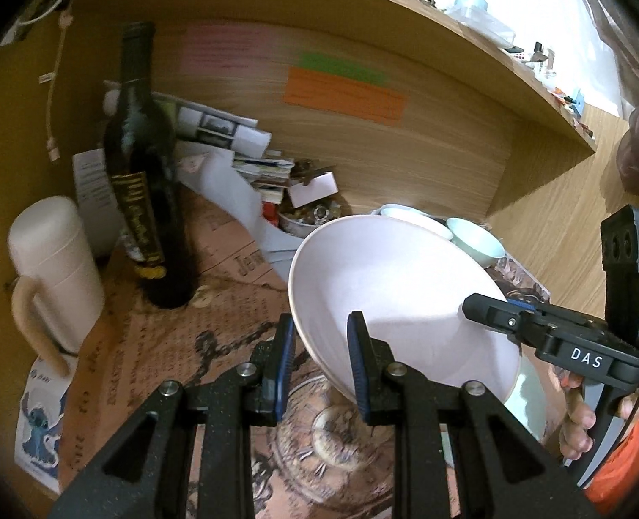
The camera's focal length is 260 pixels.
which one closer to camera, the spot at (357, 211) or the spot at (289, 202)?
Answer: spot at (289, 202)
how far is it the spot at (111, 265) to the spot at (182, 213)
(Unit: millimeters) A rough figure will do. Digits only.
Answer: 118
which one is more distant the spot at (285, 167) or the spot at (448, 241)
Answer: spot at (285, 167)
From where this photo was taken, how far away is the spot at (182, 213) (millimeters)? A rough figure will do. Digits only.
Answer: 231
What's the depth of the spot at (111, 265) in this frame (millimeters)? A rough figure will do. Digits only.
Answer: 231
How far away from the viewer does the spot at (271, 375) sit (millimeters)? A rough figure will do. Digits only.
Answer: 78
